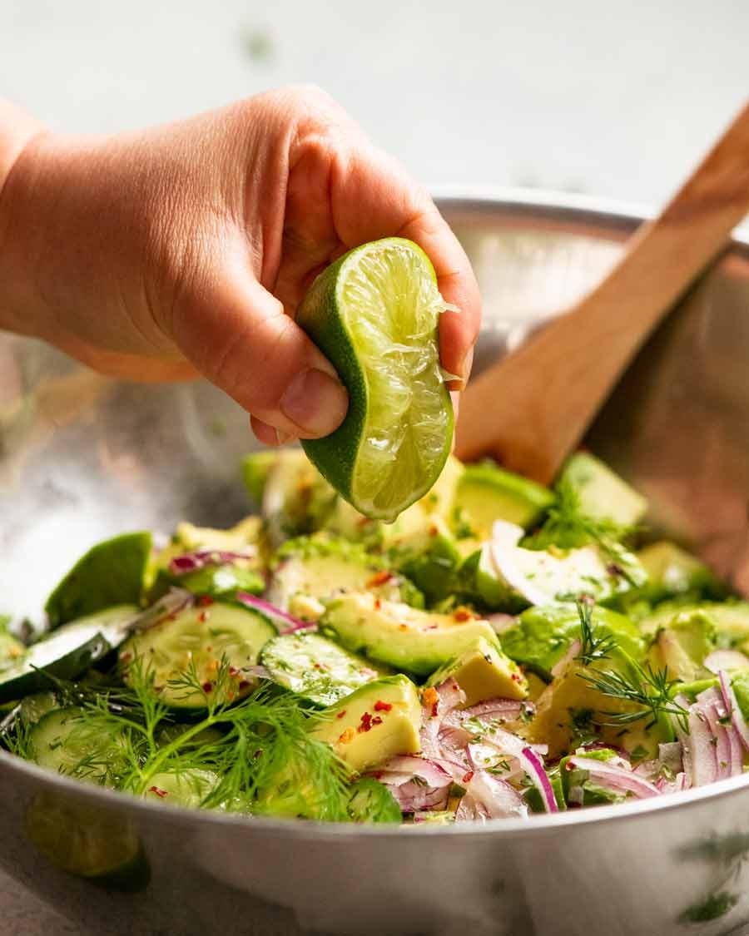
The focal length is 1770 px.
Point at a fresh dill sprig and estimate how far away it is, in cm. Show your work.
Location: (208, 742)
Endpoints: (20, 734), (349, 770)
Span in the image = sqrt((349 - 20)^2 + (770 - 734)^2) = 331 px
Physical span: about 7.7 cm
Depth = focal length * physical span / span in the image = 1770 * 7.7 / 331 = 41.2 cm
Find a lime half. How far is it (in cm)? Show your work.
Location: (381, 375)
Endpoints: (375, 240), (389, 518)
Span in the image = sqrt((389 - 375)^2 + (518 - 240)^2) = 278 px
Physical span: about 6.3 cm
Depth = focal length * physical span / span in the image = 1770 * 6.3 / 278 = 40.1 cm
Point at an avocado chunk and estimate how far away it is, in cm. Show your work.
Location: (403, 631)
Endpoints: (322, 619), (493, 641)
Span in the image = sqrt((493 - 322)^2 + (641 - 619)^2) = 172 px
Physical span: about 4.4 cm
Depth = focal length * physical span / span in the image = 1770 * 4.4 / 172 = 45.3 cm
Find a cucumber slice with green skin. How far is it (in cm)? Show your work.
Location: (199, 651)
Endpoints: (121, 671), (275, 633)
Span in the image = sqrt((275 - 121)^2 + (671 - 633)^2) = 159 px
Physical span: about 4.1 cm
Depth = focal length * physical span / span in the image = 1770 * 4.1 / 159 = 45.6 cm
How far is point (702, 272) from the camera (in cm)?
56.0
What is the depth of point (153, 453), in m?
0.582
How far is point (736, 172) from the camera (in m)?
0.545
